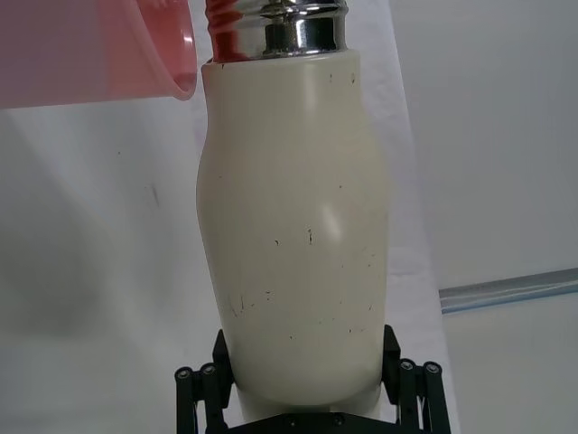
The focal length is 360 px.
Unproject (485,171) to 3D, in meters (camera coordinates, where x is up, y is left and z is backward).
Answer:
(0.099, -0.373, -0.681)

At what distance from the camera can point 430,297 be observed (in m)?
0.519

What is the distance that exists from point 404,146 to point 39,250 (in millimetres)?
478

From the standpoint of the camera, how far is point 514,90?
0.644 meters

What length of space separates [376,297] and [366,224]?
0.035m

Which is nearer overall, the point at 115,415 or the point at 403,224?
the point at 115,415

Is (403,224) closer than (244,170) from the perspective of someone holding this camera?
No

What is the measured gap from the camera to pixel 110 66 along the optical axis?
0.088 metres

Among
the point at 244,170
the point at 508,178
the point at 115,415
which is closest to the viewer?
the point at 244,170

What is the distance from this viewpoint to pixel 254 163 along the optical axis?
0.344 feet

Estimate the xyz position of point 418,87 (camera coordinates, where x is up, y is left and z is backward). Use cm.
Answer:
(24.6, -23.0, -64.1)

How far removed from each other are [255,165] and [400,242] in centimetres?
44.9

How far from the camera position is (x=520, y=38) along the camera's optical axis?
0.625m

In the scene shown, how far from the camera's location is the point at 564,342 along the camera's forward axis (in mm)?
715

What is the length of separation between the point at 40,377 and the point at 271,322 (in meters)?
0.097

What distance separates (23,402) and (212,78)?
0.446 feet

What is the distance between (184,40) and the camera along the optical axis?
12.8 centimetres

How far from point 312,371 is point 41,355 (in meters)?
0.110

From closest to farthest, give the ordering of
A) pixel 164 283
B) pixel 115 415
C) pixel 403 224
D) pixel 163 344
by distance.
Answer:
pixel 115 415, pixel 163 344, pixel 164 283, pixel 403 224

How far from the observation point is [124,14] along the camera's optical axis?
2.99 inches

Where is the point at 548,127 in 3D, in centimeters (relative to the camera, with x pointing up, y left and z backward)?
(17.9, -48.1, -66.0)

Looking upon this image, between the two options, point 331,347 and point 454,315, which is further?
point 454,315

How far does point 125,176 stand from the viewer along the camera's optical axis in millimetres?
245
